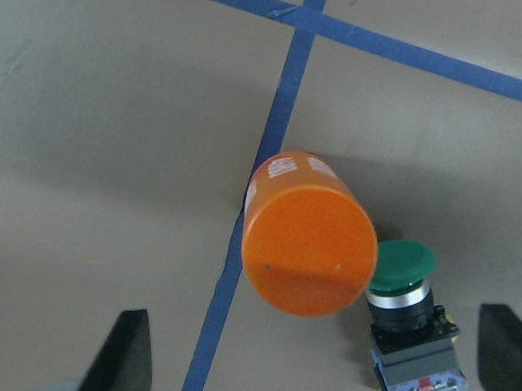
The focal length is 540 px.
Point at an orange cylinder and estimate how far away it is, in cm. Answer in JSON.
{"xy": [309, 243], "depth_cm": 18.0}
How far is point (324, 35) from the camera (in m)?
0.254
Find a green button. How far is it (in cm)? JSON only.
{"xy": [407, 262], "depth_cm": 23.5}
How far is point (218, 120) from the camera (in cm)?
25.7
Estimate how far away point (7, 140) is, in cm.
25.6
